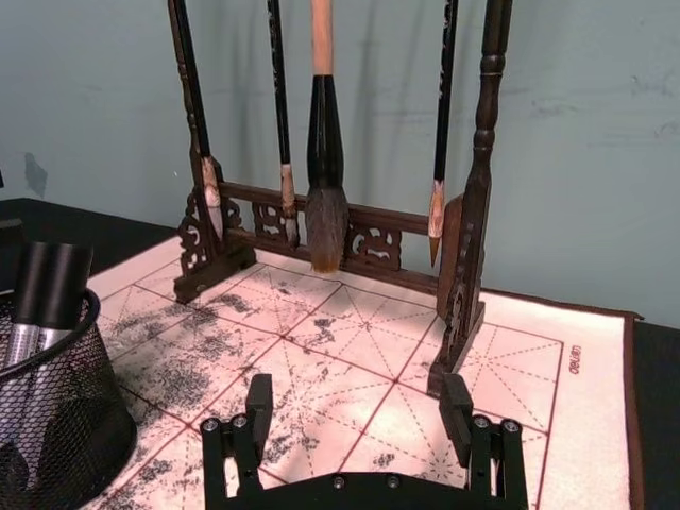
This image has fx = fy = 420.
**From where the camera sits, does the spot at [483, 333] lie nearer than the spot at [82, 286]?**
No.

**Of the spot at [43, 196] and the spot at [51, 435], which sits deeper in the scene?**
The spot at [43, 196].

**Depth check: is the spot at [302, 438] in front of the spot at [558, 494] from the camera's point of view?**
No.

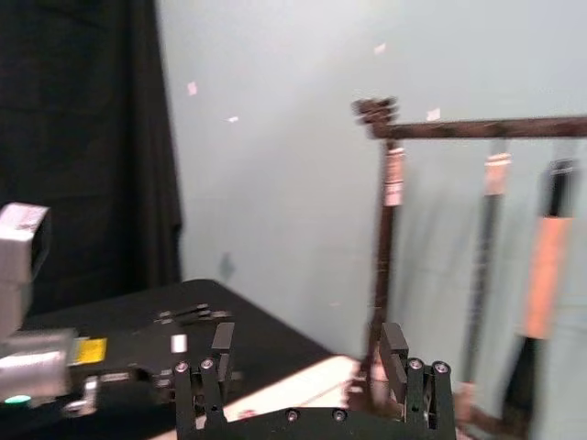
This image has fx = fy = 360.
**From where the camera sits, does the spot at [252, 78] lie nearer than the spot at [193, 249]?**
Yes.

**Of the spot at [172, 158] and the spot at [435, 248], which sits deeper in the scene?**
The spot at [172, 158].

**Depth check: is the spot at [215, 130] in front of the spot at [483, 49] from the camera's point of view?**
No.

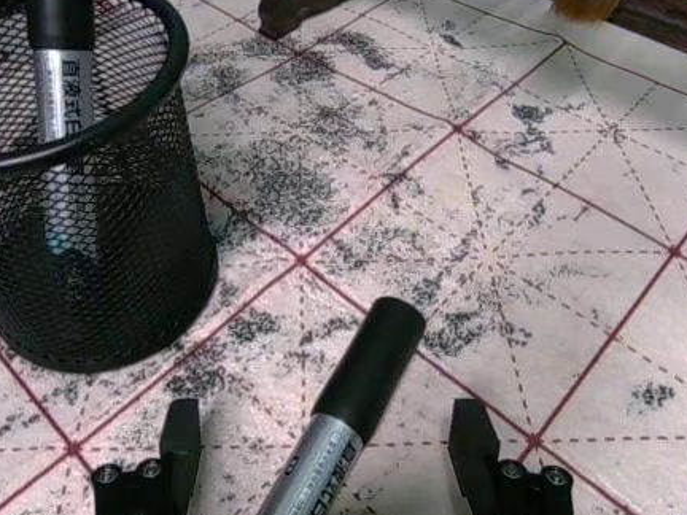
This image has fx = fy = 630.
**From where the camera sits, does the spot at [648, 167] lie nearer than the spot at [131, 366]?**
No.

**Of the spot at [70, 148] and the spot at [345, 305], which sits deeper in the scene?**
The spot at [345, 305].

**Depth check: is the spot at [172, 339] in front of the spot at [379, 139] from the camera's point of view?**
Yes.

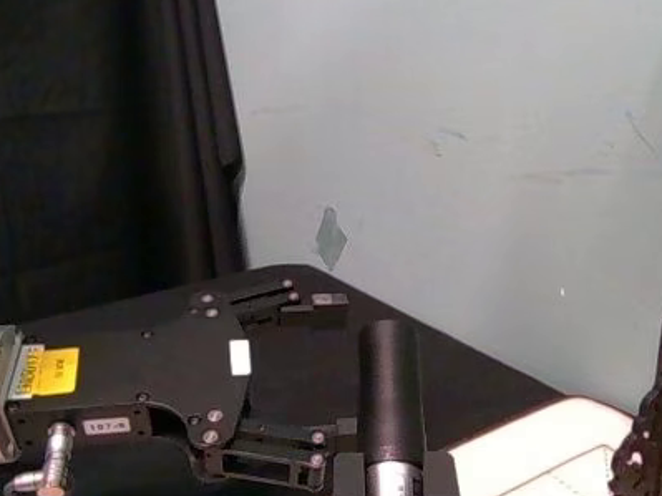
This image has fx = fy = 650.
**From where the camera sits, does the spot at [569, 163] lie nearer than the spot at [160, 165]?**
Yes.

**Of the spot at [223, 387] and the spot at [536, 138], which sits deeper in the scene?**
The spot at [536, 138].

**Depth check: is the spot at [472, 153] in front of the spot at [569, 171] from the camera's point of view?**
No.

